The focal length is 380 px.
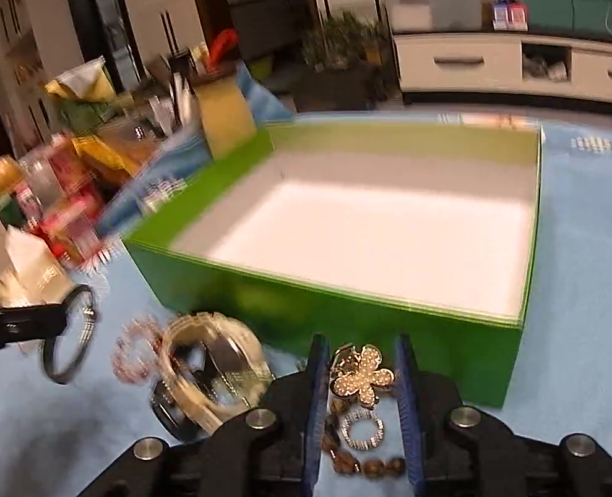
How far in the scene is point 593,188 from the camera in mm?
289

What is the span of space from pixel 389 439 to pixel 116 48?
4204 millimetres

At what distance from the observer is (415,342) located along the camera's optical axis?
0.165 m

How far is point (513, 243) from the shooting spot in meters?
0.262

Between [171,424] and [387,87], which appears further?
[387,87]

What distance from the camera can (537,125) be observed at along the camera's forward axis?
0.409 meters

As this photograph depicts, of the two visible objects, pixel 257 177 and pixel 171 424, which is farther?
pixel 257 177

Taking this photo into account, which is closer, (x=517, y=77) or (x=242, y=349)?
(x=242, y=349)

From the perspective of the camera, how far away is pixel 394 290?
0.845 feet

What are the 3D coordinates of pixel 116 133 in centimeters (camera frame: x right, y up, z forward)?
(-32.4, 18.8, 56.3)

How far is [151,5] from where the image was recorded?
233.3cm

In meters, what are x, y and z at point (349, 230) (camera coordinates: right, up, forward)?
(0.038, 0.015, 0.329)

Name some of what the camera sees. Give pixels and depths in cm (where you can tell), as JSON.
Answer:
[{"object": "rhinestone flower charm", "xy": [364, 378]}, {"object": "open green cardboard box", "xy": [513, 332], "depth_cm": 13.0}]

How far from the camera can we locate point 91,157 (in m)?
0.482

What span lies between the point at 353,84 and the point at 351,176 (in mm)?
1487

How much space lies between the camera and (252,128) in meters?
0.492

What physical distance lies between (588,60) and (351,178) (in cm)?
161.6

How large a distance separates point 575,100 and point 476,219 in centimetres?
166.7
